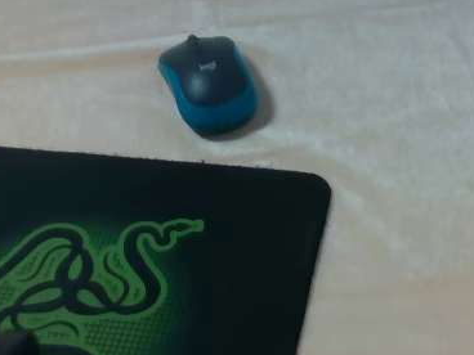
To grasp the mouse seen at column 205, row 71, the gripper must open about 54 mm.
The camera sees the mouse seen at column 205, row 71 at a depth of 511 mm.
